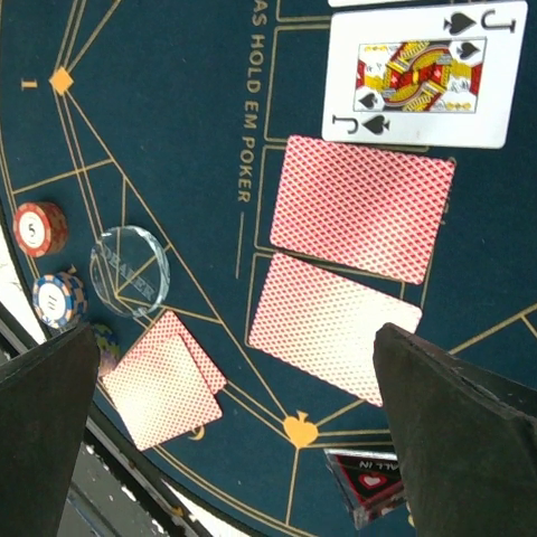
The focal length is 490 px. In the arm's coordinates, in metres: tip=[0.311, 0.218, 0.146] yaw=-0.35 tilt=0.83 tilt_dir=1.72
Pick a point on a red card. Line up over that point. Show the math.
Red card: pixel (363, 195)
Going straight down, the gripper lands at: (352, 269)
Error right in the image ≈ 0.005 m
Error up in the image ≈ 0.041 m
Image right, in the arm's axes = (cos(yaw), sin(yaw)) = (cos(-0.35), sin(-0.35)) = (0.939, -0.343)
Image up, in the arm's axes = (-sin(yaw), cos(yaw)) = (0.343, 0.939)
Move = error right * image right + error up * image up = 0.005 * (0.939, -0.343) + 0.041 * (0.343, 0.939) = (0.019, 0.037) m
Target = tip + move = (0.311, 0.218) + (0.019, 0.037) = (0.330, 0.255) m
Length of the move = sqrt(0.019^2 + 0.037^2) = 0.042 m
Lined up before moving (within 0.02 m)? 0.042 >= 0.02, so no
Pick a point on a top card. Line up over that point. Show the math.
Top card: pixel (422, 60)
Going straight down, the gripper lands at: (352, 269)
Error right in the image ≈ 0.032 m
Error up in the image ≈ 0.105 m
Image right, in the arm's axes = (cos(yaw), sin(yaw)) = (cos(-0.35), sin(-0.35)) = (0.939, -0.343)
Image up, in the arm's axes = (-sin(yaw), cos(yaw)) = (0.343, 0.939)
Move = error right * image right + error up * image up = 0.032 * (0.939, -0.343) + 0.105 * (0.343, 0.939) = (0.066, 0.088) m
Target = tip + move = (0.311, 0.218) + (0.066, 0.088) = (0.377, 0.306) m
Length of the move = sqrt(0.066^2 + 0.088^2) = 0.110 m
Lined up before moving (within 0.02 m)? 0.110 >= 0.02, so no
